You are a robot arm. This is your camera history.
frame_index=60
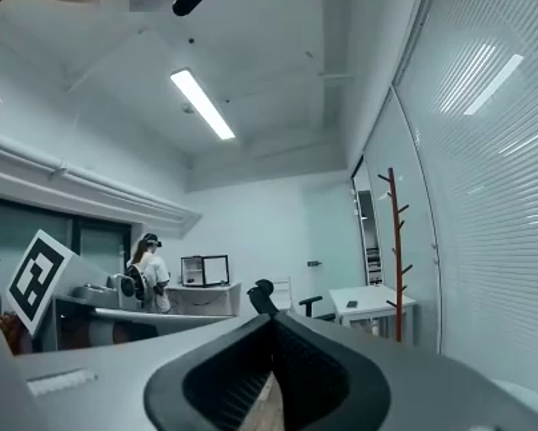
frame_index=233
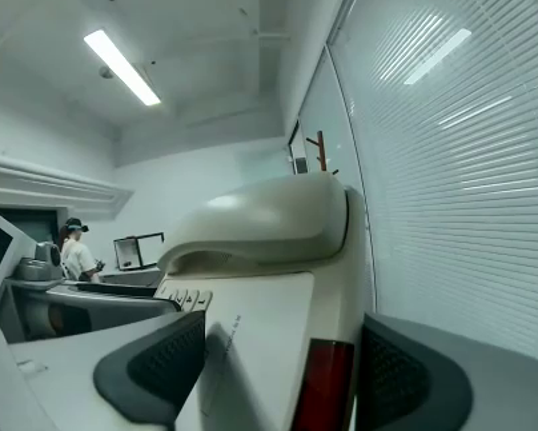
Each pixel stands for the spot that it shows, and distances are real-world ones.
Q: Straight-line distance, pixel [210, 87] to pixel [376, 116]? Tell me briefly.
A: Roughly 297 centimetres.
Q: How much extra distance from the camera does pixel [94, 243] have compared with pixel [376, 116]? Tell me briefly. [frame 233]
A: 184 centimetres behind.
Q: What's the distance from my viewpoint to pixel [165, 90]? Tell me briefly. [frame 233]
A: Depth: 268 centimetres.
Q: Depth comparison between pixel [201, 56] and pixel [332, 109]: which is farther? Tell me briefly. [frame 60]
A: Pixel [332, 109] is further away.
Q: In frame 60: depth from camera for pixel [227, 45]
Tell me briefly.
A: It's about 182 centimetres away.
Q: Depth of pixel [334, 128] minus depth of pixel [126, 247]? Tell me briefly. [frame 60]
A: Close to 60 centimetres.
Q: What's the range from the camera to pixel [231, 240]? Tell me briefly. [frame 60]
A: Roughly 354 centimetres from the viewpoint.
